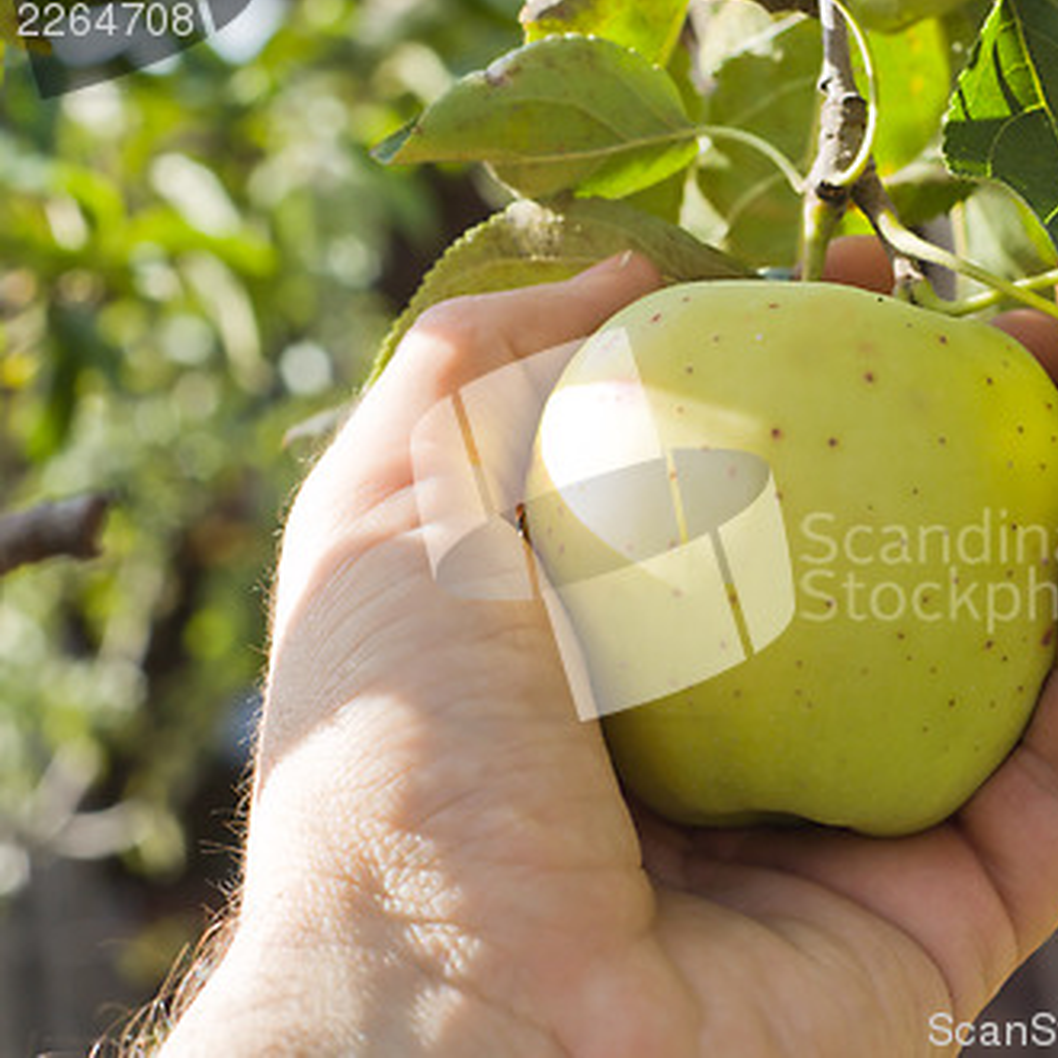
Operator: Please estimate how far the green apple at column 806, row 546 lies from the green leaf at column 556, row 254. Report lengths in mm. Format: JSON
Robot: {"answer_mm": 92}
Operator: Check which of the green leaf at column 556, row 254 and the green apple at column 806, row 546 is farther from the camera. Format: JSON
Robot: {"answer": "green leaf"}
